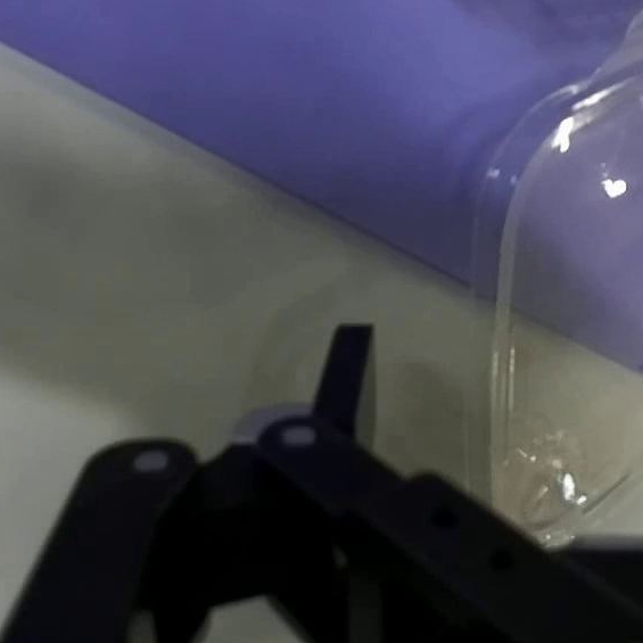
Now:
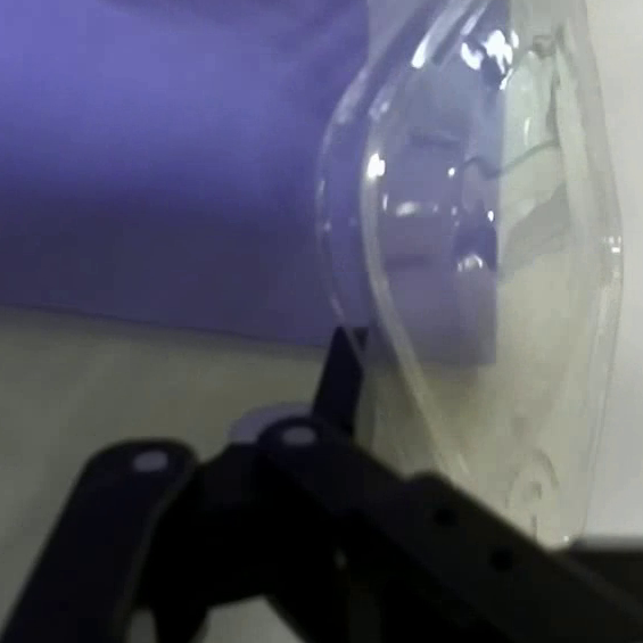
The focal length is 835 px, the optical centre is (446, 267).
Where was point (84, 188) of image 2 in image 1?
[404, 145]
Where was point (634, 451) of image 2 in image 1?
out of view
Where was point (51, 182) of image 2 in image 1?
[385, 135]
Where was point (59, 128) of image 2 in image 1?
[399, 95]
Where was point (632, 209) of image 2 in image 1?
out of view
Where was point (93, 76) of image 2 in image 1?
[430, 61]
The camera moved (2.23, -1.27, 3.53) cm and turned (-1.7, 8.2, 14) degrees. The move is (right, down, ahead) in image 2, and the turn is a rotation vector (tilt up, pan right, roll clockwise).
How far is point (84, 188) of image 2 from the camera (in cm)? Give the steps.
Match in image 1: (404, 145)
Lens distortion: small
With the camera's turn undone = (404, 145) rotated by (1.7, -8.2, -14) degrees = (251, 146)
Disparity in x = 251 − 84 = 167 px
Pixels from centre = 251 − 446 = -195 px
Depth = (focal length × move right − pixels from centre × move ahead) / disparity = (835 × 2.23 − (-195) × 3.53) / 167 = (1862.05 − (-688.35)) / 167 = 2550.4 / 167 = 15.3 cm
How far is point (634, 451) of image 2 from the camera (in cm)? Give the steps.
Match in image 1: out of view, so can't triangulate
Depth by eye ≈ 32.5 cm
